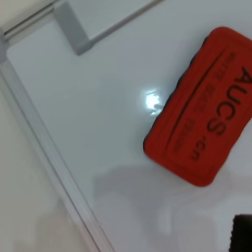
Q: Ignore everything else; how wide is the eraser at column 213, row 104?
A: About 0.052 metres, judging by the image.
Q: Actual length of the eraser at column 213, row 104, please.
A: 0.102 metres or so.
Q: Can you tell how far the eraser at column 213, row 104 is from the camera?
A: Close to 0.245 metres.
